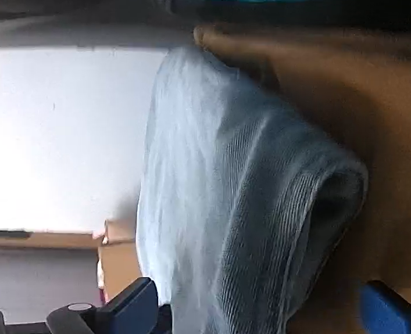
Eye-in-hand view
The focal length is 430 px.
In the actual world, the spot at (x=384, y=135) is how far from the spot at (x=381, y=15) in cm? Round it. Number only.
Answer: 9
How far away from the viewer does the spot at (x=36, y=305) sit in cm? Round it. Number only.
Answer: 84
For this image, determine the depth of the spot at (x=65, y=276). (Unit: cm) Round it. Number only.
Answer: 91
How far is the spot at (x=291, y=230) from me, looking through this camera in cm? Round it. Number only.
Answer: 14
